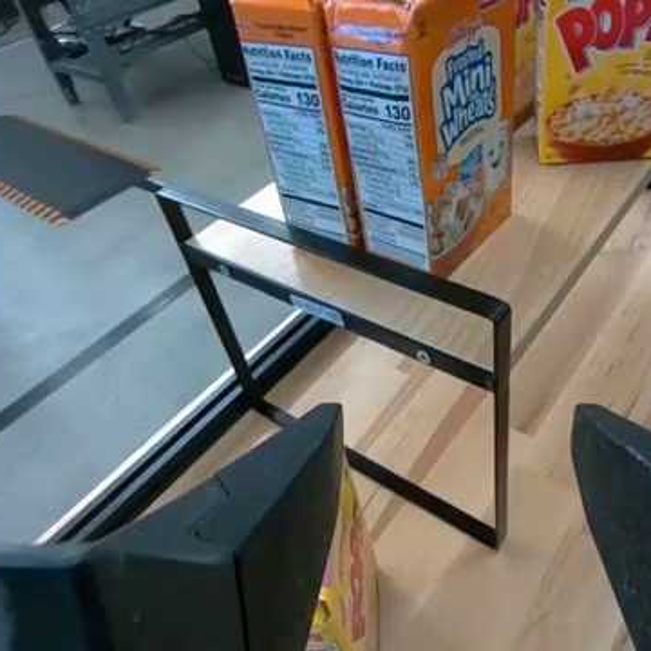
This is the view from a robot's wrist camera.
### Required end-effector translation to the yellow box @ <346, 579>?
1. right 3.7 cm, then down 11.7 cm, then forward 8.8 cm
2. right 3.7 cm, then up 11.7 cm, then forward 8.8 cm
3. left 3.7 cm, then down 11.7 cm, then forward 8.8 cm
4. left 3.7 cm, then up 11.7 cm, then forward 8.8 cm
3

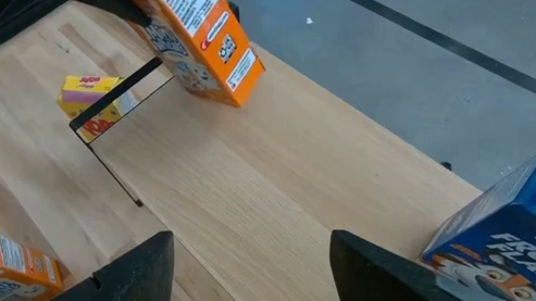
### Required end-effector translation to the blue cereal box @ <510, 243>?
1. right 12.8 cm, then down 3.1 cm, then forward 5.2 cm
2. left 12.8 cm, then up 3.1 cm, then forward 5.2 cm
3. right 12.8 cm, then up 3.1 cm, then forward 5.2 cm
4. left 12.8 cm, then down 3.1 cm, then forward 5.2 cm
1

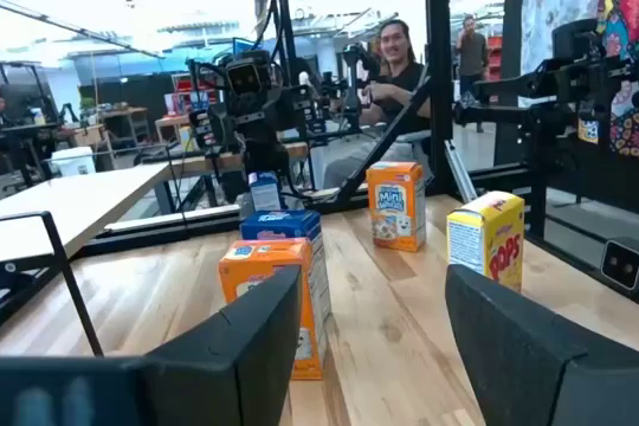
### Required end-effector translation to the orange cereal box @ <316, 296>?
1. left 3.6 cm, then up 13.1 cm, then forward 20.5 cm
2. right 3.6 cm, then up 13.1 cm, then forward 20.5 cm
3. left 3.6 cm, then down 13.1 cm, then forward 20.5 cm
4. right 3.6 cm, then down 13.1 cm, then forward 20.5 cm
3

